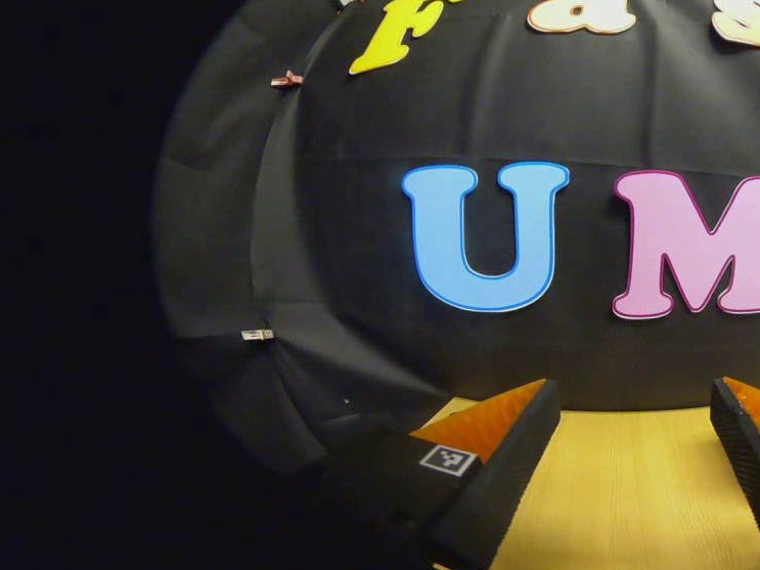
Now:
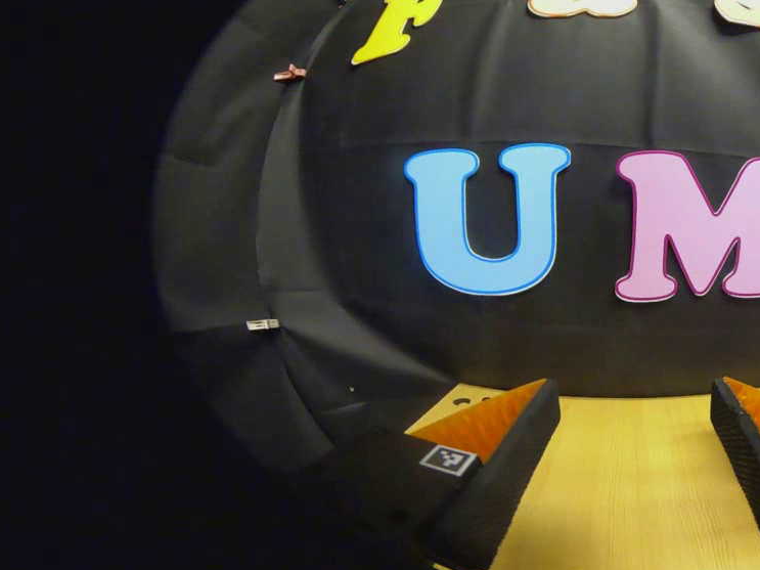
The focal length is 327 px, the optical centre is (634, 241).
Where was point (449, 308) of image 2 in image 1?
[446, 324]
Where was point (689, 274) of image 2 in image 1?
[685, 292]
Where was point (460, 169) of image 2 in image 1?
[459, 186]
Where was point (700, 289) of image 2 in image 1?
[695, 305]
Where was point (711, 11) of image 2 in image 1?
[708, 29]
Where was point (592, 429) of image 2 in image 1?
[591, 440]
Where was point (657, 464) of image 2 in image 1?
[655, 476]
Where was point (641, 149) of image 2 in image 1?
[639, 169]
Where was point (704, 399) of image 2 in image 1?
[701, 410]
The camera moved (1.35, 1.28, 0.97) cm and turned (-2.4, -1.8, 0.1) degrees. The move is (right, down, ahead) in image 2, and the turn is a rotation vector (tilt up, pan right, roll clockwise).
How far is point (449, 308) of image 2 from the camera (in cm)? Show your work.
Match in image 1: (446, 324)
Lens distortion: too large to triangulate
Estimated depth ≈ 57.6 cm
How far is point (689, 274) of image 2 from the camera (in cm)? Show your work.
Match in image 1: (685, 292)
Lens distortion: too large to triangulate
Estimated depth ≈ 60.0 cm
